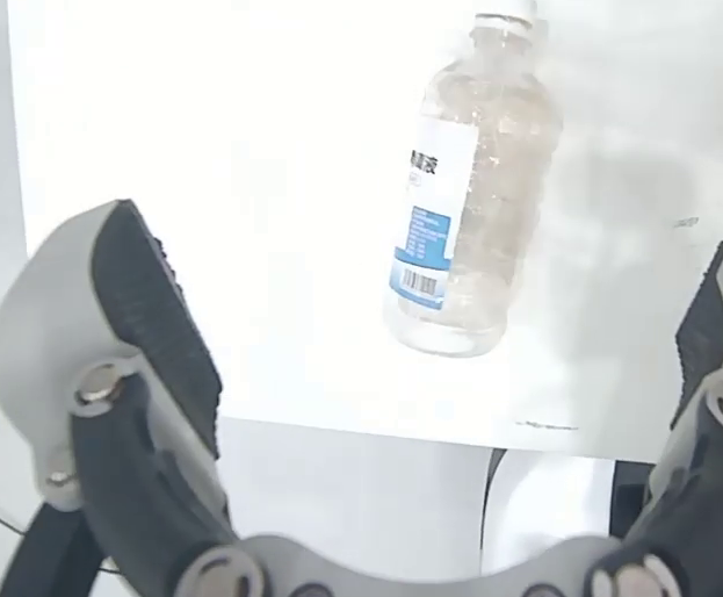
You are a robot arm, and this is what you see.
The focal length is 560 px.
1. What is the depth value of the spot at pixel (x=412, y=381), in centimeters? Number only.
35.9
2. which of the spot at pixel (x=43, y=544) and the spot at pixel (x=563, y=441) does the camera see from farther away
spot at pixel (x=563, y=441)
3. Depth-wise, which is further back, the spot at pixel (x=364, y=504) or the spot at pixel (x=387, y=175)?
spot at pixel (x=364, y=504)
